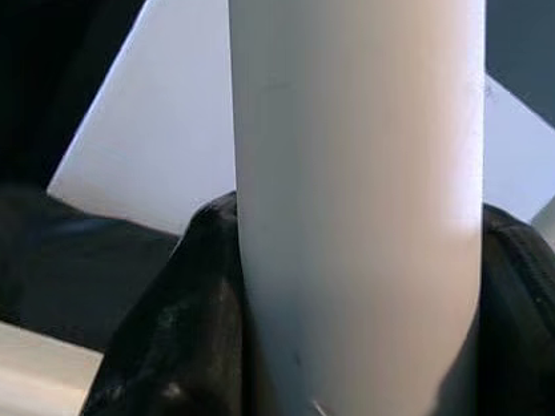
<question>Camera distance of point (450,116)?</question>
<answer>Roughly 0.063 m from the viewpoint.</answer>
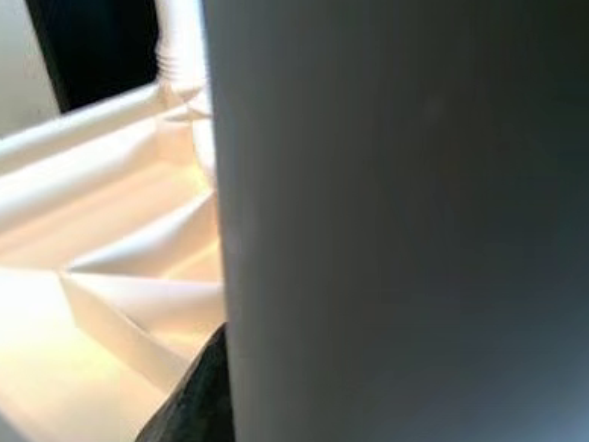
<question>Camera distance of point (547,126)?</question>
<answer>Roughly 0.044 m from the viewpoint.</answer>
